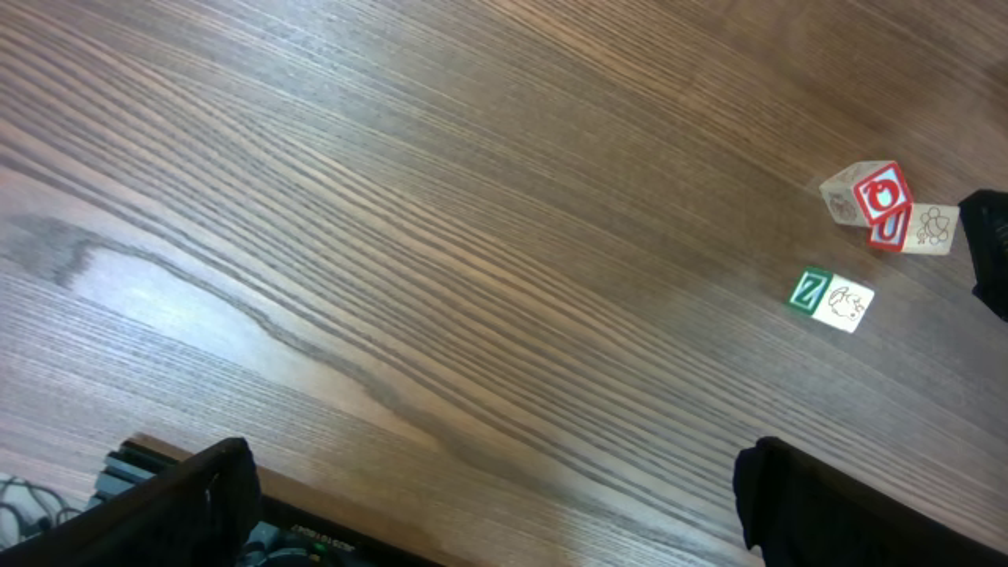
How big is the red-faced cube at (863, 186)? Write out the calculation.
Actual size: about 4.0 cm
Edges: (852, 164), (881, 222)
Size in pixels = sqrt((881 - 852)^2 + (222 - 164)^2) = 65 px
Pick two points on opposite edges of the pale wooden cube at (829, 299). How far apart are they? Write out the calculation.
Actual size: about 3.1 cm
Edges: (820, 322), (840, 275)
Size in pixels = sqrt((840 - 820)^2 + (322 - 275)^2) = 51 px
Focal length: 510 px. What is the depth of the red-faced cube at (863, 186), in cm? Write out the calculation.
Depth = focal length * actual size / size in pixels = 510 * 4.0 / 65 = 31.4 cm
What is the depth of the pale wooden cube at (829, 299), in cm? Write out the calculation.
Depth = focal length * actual size / size in pixels = 510 * 3.1 / 51 = 31.0 cm
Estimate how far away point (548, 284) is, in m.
0.334
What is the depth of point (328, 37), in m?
0.298
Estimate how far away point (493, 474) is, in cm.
36.0
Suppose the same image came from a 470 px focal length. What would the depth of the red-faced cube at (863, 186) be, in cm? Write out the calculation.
Depth = focal length * actual size / size in pixels = 470 * 4.0 / 65 = 28.9 cm
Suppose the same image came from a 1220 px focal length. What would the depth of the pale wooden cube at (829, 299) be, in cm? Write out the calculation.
Depth = focal length * actual size / size in pixels = 1220 * 3.1 / 51 = 74.2 cm
